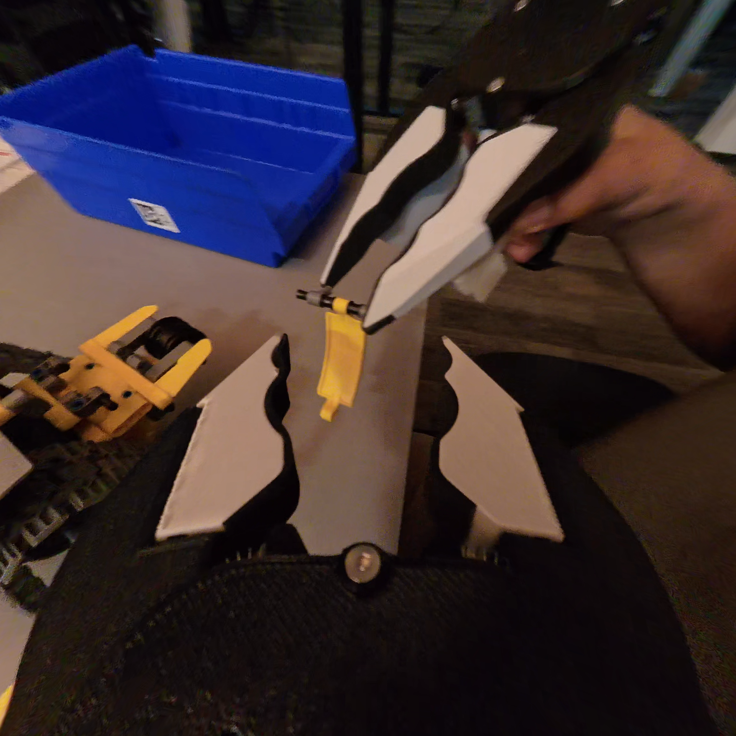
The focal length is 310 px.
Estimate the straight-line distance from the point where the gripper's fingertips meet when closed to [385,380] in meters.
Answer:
0.114

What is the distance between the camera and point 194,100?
0.402m

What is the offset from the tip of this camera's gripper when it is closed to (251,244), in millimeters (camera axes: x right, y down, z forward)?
(-116, -108, 154)

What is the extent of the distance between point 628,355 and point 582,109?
1430mm

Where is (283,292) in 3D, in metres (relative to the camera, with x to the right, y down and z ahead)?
(-0.085, -0.077, 0.312)

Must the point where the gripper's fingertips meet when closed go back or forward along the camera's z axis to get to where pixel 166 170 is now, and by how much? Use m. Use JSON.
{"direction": "forward", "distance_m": 0.105}

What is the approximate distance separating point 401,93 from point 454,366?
10.313 feet

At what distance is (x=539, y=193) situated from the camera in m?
0.115

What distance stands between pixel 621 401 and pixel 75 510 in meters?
0.430

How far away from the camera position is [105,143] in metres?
0.254

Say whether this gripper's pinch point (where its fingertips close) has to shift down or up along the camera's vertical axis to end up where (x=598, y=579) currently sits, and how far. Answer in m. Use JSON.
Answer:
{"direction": "down", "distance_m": 0.051}

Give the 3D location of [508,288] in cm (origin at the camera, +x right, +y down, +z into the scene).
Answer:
(61.9, -35.2, 136.1)

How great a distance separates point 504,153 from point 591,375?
32.1 cm

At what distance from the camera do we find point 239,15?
3.109m

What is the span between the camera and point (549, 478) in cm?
7.1

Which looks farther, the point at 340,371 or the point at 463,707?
the point at 340,371

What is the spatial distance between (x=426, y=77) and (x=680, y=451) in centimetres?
288.6

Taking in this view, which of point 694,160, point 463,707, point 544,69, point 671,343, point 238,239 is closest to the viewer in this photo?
point 463,707

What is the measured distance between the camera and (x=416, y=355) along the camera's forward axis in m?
0.277

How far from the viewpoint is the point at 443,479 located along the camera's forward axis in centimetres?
7.1

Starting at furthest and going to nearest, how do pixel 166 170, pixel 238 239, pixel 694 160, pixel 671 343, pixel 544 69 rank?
pixel 671 343 > pixel 238 239 > pixel 166 170 > pixel 694 160 > pixel 544 69

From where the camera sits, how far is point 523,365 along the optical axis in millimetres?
366

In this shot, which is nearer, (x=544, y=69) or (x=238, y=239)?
(x=544, y=69)

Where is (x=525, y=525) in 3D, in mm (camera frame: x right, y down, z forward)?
(32, 32, 62)

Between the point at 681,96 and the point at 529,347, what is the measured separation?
3.243 m

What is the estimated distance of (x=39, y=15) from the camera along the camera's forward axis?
122.7 cm

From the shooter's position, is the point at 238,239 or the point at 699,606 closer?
the point at 699,606
